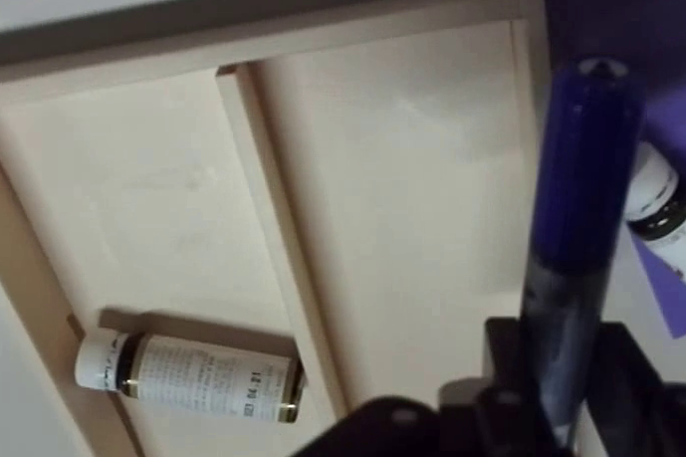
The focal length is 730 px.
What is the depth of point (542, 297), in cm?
15.7
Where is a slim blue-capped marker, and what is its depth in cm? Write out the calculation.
Position in the image: (594, 106)
Opposite edges: (530, 241), (613, 256)
Span in pixels = √((613 - 530)² + (256 - 241)²) = 84 px
Physical span ≈ 1.7 cm
Depth = focal length · physical span / span in pixels = 730 · 1.7 / 84 = 14.8 cm
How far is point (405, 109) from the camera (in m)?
0.228
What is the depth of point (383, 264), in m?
0.257
